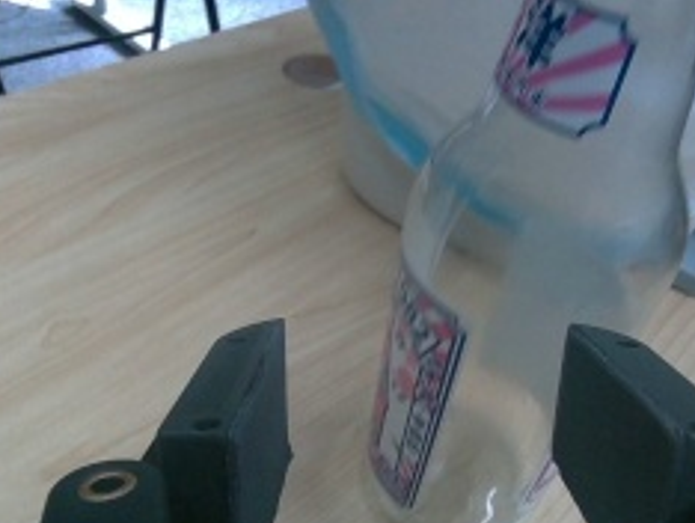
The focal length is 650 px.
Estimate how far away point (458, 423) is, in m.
0.17
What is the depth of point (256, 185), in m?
0.34
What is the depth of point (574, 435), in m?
0.10
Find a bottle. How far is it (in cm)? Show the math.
Location: (479, 366)
Opposite edges: (401, 244), (665, 285)
Span in the image = sqrt((665 - 401)^2 + (285 - 244)^2) = 267 px
Real span ≈ 5.9 cm
Depth = focal length * real span / span in the image = 650 * 5.9 / 267 = 14.4 cm
